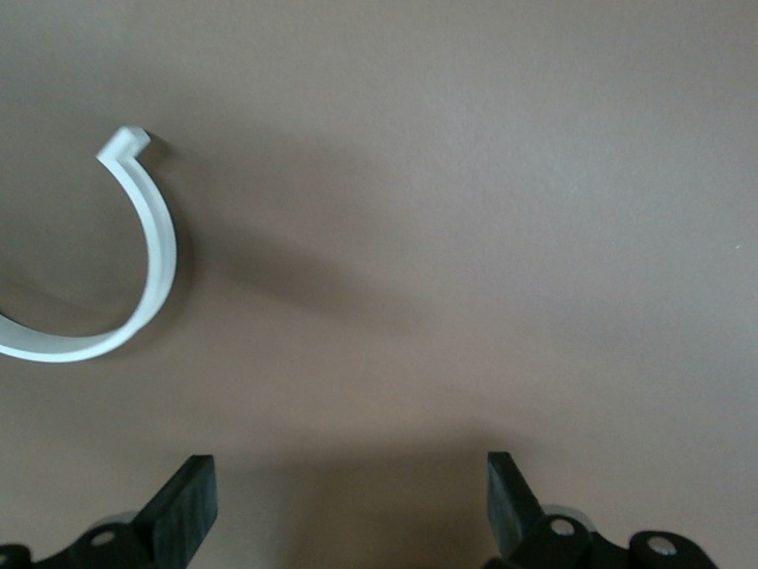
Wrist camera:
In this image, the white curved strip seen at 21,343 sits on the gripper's left.
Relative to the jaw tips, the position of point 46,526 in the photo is lower.
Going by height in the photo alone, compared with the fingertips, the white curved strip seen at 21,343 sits higher.
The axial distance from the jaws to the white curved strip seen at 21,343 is 14.5 cm.
